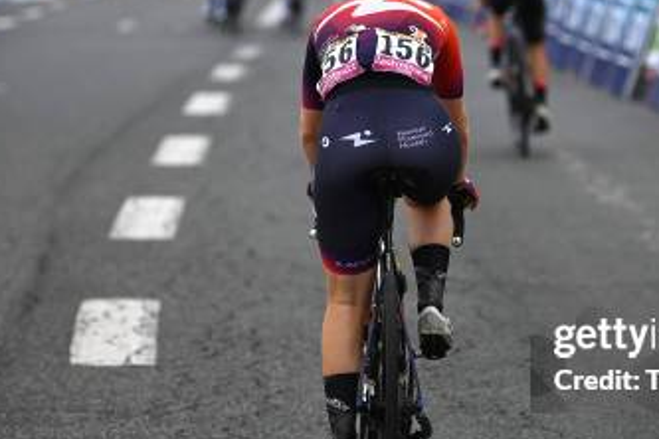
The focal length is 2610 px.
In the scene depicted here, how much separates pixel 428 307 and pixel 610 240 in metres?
5.93

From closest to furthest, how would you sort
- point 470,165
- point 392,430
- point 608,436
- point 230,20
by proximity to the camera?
point 392,430, point 608,436, point 470,165, point 230,20

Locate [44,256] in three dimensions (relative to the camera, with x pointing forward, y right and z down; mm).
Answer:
(13089, -1422, 183)

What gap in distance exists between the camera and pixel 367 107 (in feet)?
23.7

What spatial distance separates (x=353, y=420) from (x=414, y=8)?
1181mm

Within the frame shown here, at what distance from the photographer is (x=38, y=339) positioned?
1068cm

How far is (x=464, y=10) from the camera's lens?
38048 mm

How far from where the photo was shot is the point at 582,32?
25803mm

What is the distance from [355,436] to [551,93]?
15.8 m

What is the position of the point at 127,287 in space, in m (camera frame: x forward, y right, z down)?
(12.00, -0.92, 0.31)

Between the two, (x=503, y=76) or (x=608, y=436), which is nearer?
(x=608, y=436)

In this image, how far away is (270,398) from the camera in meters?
9.36

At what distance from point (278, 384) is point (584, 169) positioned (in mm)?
7464

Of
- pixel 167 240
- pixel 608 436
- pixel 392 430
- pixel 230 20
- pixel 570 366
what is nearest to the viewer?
pixel 392 430

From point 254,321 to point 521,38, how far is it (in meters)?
6.77

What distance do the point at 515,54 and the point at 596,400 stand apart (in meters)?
8.40

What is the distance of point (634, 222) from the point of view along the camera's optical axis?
46.2ft

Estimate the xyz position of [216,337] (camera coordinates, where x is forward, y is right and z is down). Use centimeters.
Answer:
(1068, -46, 48)

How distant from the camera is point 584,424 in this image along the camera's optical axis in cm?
882

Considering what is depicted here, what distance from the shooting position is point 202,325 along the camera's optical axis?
36.0 ft

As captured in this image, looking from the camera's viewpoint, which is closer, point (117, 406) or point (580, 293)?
point (117, 406)

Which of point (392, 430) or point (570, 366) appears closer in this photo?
point (392, 430)

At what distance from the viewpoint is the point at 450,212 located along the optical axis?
7.89 meters
